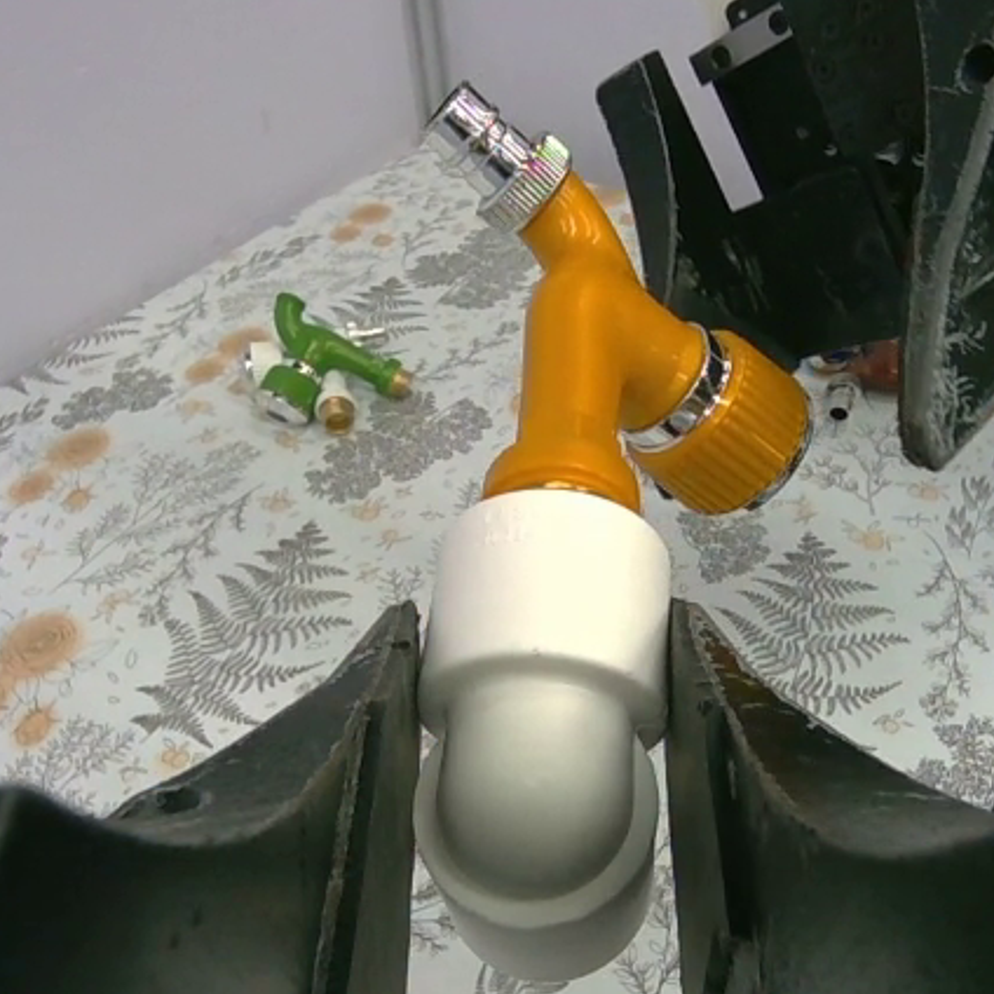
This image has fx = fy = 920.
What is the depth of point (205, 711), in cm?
46.8
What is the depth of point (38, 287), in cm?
68.3
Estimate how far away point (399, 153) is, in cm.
94.9
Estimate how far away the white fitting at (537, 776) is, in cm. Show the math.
Physical span ~ 6.7 cm
Endpoints: (530, 979), (549, 491)
Span in pixels = sqrt((549 - 530)**2 + (979 - 491)**2) = 488 px
Distance = focal length * physical span / span in pixels = 920 * 6.7 / 488 = 12.6 cm
